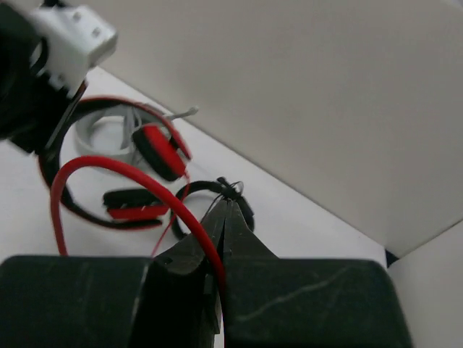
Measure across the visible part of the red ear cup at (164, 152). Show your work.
Real span ≈ 7.6 cm
Opposite edges: (147, 125), (179, 176)
Apparent span = √((179 - 147)² + (176 - 125)²) = 60 px
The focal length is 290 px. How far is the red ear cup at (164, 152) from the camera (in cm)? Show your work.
Distance = focal length · real span / apparent span = 290 · 7.6 / 60 = 36.7 cm
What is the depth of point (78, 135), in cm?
56.5
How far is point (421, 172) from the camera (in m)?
0.666
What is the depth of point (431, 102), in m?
0.573
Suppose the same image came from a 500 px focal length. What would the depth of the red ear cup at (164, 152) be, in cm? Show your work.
Distance = focal length · real span / apparent span = 500 · 7.6 / 60 = 63.3 cm
